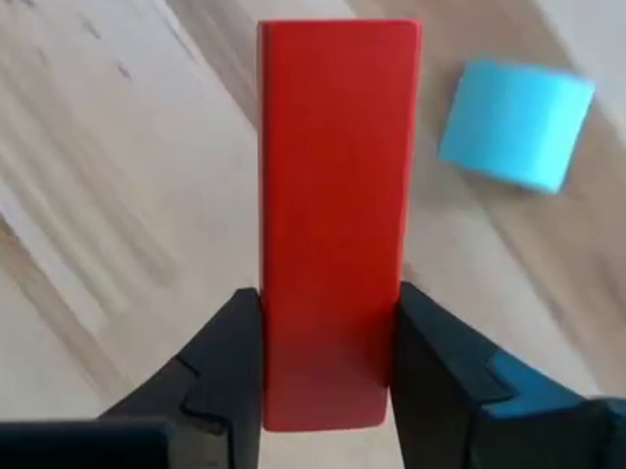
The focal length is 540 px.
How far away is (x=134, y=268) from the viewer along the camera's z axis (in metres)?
0.175

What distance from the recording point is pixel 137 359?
0.181 meters

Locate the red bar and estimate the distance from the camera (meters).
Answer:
(336,217), 0.085 meters

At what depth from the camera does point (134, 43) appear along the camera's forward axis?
0.529ft

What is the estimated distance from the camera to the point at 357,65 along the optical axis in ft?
0.258

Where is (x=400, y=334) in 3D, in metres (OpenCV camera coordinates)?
(0.014, 0.016, 0.090)

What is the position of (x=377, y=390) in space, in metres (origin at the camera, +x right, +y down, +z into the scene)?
(0.011, 0.027, 0.095)

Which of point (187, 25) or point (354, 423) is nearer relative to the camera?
point (354, 423)

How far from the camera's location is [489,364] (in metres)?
0.075

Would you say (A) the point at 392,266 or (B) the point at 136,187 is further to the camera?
(B) the point at 136,187

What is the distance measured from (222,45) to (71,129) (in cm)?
5.6

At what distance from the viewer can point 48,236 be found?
174 millimetres

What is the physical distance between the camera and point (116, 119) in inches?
6.53

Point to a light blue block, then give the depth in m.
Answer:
(519, 121), 0.150 m

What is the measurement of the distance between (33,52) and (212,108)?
0.199 ft

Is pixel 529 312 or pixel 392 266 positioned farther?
pixel 529 312

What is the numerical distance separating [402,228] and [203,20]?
108mm

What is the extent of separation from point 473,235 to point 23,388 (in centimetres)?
16.3

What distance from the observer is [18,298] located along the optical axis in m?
0.178
